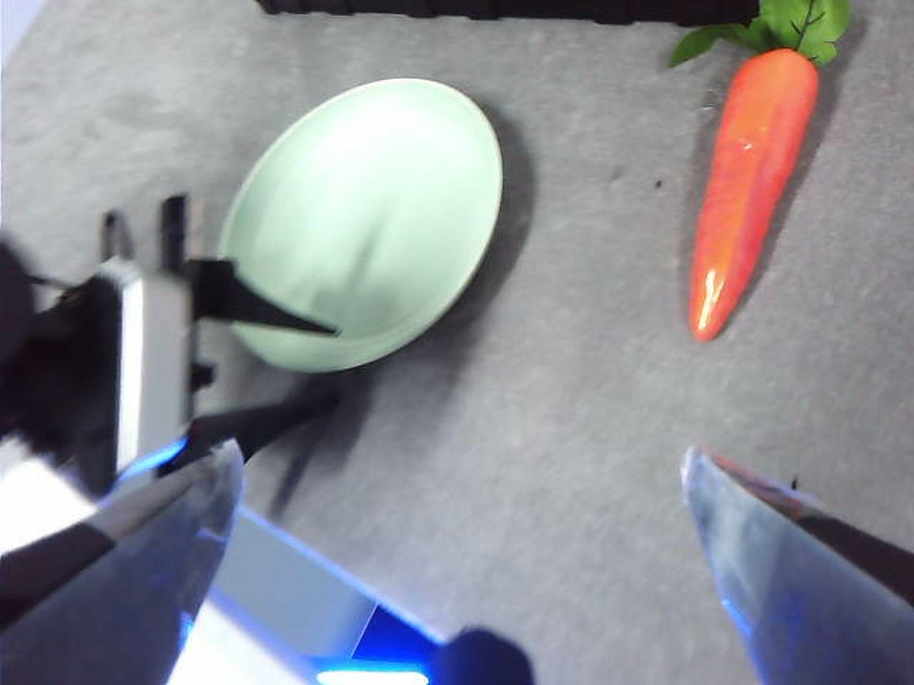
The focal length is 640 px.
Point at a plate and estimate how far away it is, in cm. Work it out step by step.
Pixel: (373, 199)
Edges: (244, 343), (479, 108)
Apparent size = sqrt((479 - 244)**2 + (343 - 108)**2) = 332 px
True size ~ 20.4 cm
Depth = focal length * true size / apparent size = 640 * 20.4 / 332 = 39.3 cm
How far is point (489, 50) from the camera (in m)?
0.430
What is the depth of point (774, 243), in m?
0.308
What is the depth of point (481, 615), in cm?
30.2
